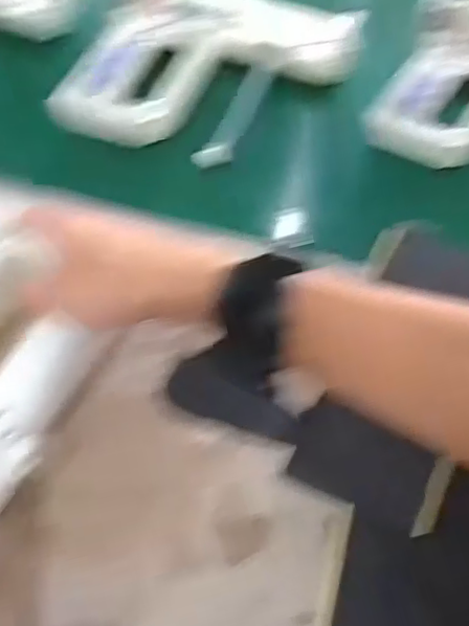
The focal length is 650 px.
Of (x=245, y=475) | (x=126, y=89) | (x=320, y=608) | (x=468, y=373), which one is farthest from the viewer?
(x=126, y=89)

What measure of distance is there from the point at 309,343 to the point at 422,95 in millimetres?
347

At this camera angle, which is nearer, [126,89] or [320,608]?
[320,608]

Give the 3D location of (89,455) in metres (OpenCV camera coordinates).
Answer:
(-0.089, 0.089, 0.408)

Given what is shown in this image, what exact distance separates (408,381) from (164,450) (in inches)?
6.66

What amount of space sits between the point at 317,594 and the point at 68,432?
181 millimetres

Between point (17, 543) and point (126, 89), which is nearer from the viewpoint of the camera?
point (17, 543)

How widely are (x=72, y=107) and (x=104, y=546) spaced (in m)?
0.357

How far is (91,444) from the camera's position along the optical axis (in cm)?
41.1

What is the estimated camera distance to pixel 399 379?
314mm

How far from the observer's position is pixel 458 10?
23.33 inches

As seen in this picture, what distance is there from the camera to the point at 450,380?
302 millimetres

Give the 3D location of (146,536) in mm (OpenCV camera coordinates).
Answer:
(-54, 137, 396)

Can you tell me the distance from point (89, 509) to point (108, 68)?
36.9 centimetres

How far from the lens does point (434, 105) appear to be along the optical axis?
1.869ft

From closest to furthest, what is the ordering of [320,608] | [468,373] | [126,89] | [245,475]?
[468,373]
[320,608]
[245,475]
[126,89]

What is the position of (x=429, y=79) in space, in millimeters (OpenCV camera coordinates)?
(174, -205, 584)

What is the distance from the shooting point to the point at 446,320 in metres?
0.293

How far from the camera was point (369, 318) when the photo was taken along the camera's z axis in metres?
0.311

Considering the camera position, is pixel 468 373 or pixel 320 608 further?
pixel 320 608

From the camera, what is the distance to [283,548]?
0.385 metres

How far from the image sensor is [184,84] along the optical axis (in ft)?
1.932

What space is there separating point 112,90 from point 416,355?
1.271ft
